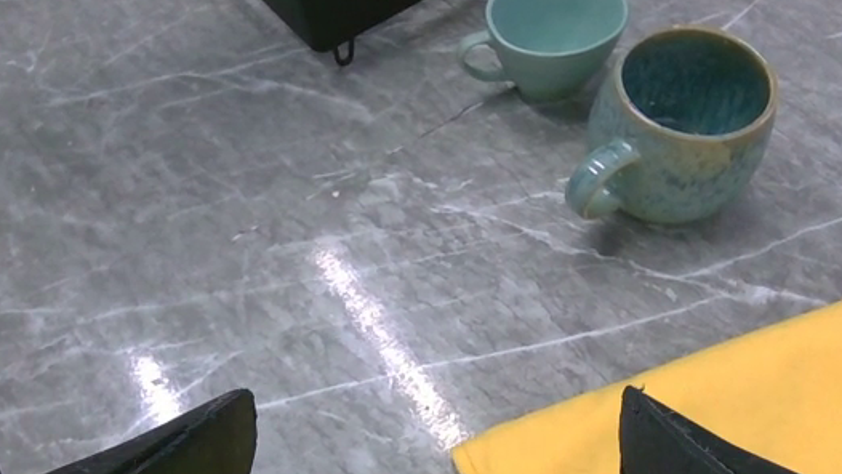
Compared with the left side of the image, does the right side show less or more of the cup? More
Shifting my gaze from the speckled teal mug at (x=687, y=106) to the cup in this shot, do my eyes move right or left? Left
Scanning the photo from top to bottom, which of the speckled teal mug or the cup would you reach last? The speckled teal mug
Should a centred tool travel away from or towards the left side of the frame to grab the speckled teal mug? Away from
